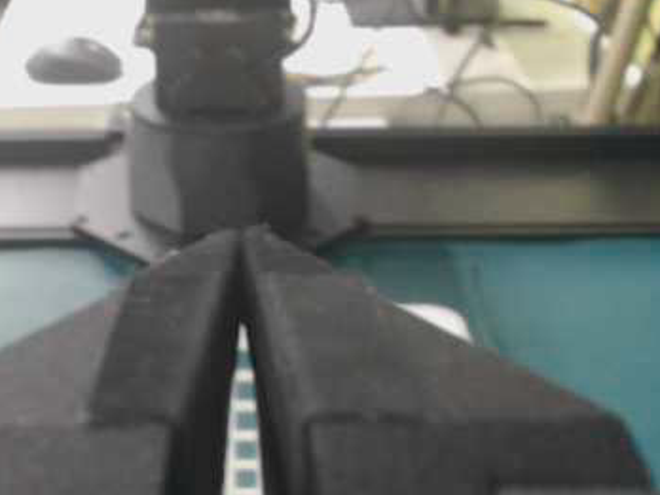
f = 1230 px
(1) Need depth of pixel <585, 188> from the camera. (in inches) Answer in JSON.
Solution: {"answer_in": 33.5}
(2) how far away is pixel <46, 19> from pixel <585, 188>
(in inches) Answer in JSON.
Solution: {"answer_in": 25.3}
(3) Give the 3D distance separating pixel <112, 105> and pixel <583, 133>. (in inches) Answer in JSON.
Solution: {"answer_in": 16.0}
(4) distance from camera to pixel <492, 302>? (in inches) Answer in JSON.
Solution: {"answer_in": 28.9}
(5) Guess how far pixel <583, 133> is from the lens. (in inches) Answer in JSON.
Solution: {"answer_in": 35.5}
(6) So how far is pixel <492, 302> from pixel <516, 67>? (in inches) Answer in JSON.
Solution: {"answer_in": 17.5}
